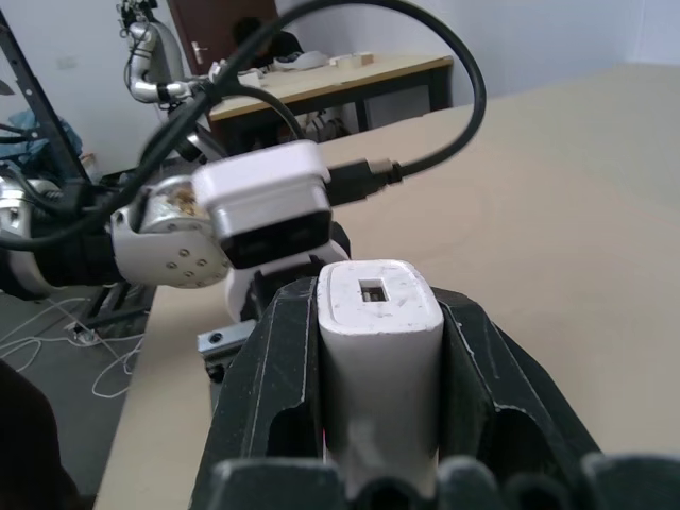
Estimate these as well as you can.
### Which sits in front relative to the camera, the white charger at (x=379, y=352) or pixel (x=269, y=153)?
the white charger at (x=379, y=352)

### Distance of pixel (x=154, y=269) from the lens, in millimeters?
244 mm

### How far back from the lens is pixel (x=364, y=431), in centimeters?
7.4 cm

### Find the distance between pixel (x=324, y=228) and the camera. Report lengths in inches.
6.4 in

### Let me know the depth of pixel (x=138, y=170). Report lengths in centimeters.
15.2 cm

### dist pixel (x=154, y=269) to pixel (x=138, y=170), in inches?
4.1 in

